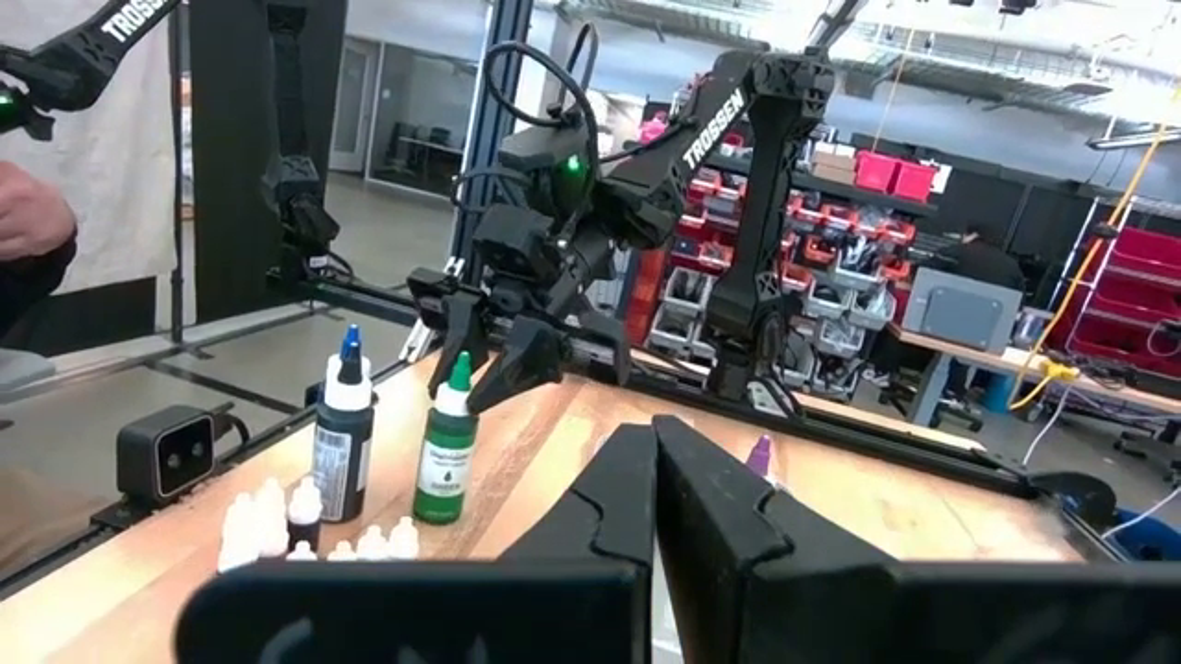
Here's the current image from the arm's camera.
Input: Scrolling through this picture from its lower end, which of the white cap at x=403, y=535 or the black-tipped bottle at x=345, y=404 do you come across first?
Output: The white cap
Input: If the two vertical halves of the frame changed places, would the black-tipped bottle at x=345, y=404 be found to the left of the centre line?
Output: No
